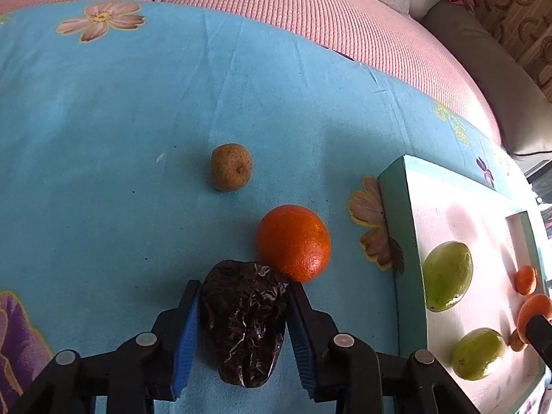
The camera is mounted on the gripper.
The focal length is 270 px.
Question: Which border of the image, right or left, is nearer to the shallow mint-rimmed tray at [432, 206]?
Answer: right

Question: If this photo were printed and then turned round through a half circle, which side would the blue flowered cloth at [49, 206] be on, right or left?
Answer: right

